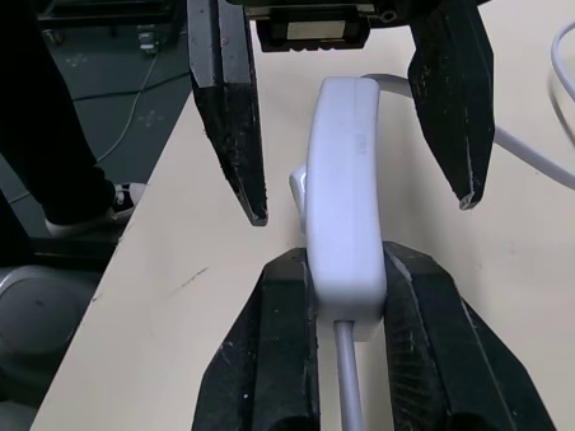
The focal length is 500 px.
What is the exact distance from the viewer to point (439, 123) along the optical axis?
0.449ft

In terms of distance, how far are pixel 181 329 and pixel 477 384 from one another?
0.167 m

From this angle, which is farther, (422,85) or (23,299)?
(23,299)

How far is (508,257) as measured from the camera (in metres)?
0.224

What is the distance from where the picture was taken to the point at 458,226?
0.773 ft

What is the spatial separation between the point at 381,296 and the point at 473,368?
0.022 metres

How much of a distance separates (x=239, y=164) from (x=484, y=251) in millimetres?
150

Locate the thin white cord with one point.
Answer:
[556, 173]

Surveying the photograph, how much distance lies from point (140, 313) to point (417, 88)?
14.6 cm

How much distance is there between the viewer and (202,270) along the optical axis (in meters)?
0.231

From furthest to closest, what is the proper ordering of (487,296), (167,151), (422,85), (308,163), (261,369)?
(167,151) → (487,296) → (422,85) → (308,163) → (261,369)

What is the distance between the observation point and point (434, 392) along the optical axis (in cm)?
6.2

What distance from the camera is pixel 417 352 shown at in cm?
6.7

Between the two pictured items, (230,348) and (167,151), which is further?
(167,151)

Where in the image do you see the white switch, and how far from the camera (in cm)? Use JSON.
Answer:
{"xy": [346, 184], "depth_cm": 9.3}

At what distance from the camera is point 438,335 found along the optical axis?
0.219 feet

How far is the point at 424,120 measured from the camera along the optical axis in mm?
148

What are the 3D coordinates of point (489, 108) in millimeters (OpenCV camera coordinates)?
(49, -26, 122)

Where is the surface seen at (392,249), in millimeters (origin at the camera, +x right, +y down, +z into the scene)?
(19, 6, 91)
